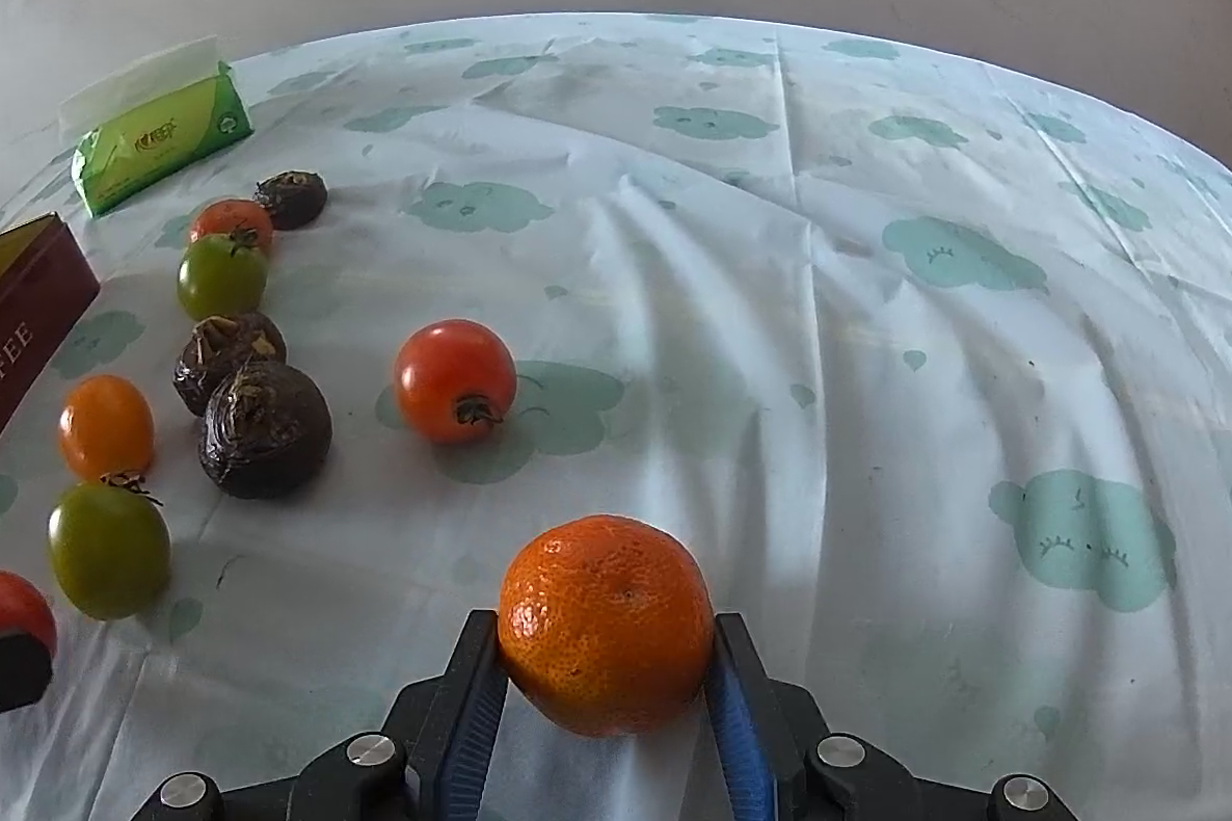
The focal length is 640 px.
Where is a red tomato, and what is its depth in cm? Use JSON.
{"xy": [452, 375], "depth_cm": 15.1}
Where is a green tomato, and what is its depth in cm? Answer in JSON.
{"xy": [111, 549], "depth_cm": 12.2}
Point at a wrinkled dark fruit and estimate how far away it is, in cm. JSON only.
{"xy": [267, 431], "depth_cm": 14.9}
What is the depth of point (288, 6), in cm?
67.7
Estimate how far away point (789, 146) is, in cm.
27.3
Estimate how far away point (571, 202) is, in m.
0.242
